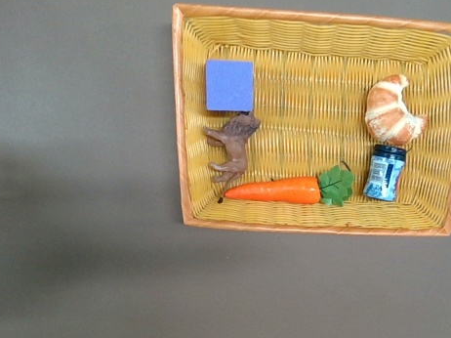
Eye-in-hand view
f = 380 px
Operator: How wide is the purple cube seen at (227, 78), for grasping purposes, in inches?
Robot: The estimated width of the purple cube seen at (227, 78) is 2.4 inches.
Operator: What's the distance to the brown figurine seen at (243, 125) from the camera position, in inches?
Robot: From the lens, the brown figurine seen at (243, 125) is about 21.1 inches away.
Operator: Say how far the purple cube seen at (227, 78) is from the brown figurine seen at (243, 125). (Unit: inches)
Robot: The real-world distance between the purple cube seen at (227, 78) and the brown figurine seen at (243, 125) is approximately 2.8 inches.
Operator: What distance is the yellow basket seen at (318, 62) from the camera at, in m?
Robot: From the lens, the yellow basket seen at (318, 62) is about 0.544 metres away.
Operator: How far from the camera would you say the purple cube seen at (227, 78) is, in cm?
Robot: The estimated depth of the purple cube seen at (227, 78) from the camera is 48.2 centimetres.
